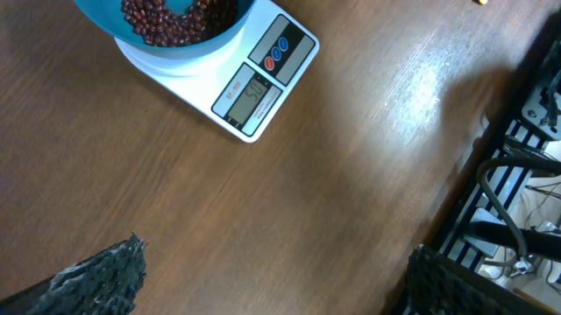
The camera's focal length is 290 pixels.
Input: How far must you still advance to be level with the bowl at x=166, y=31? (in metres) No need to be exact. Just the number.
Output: 0.25
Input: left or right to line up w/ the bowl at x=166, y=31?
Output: left
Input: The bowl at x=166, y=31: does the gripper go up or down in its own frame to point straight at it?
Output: up
